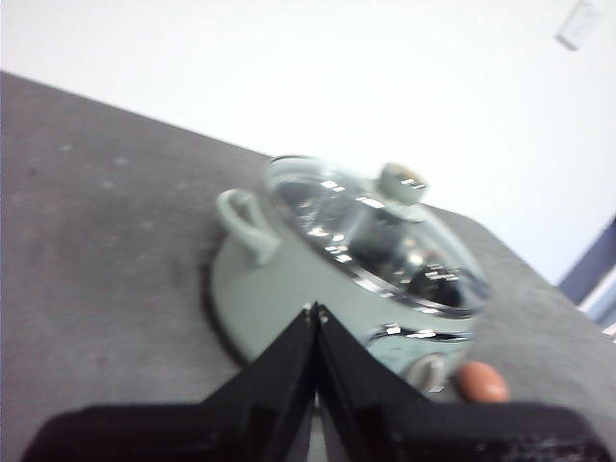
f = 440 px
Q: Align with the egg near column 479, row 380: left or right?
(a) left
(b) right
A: b
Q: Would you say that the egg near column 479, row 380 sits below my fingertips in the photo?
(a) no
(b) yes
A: b
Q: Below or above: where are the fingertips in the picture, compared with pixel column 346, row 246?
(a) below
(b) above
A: a
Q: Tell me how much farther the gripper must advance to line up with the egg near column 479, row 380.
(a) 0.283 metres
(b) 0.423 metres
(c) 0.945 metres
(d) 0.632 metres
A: a
